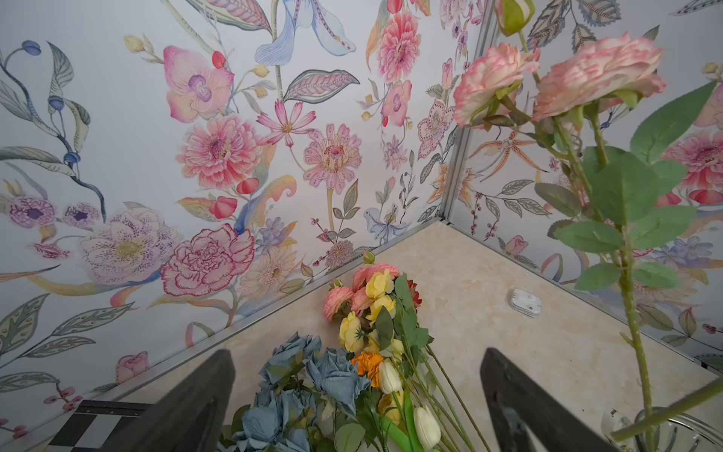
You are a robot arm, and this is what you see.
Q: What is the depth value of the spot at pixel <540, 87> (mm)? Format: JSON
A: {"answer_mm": 198}
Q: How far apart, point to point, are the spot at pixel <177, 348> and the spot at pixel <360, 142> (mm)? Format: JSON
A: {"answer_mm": 540}
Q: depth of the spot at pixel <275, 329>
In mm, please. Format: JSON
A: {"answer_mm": 526}
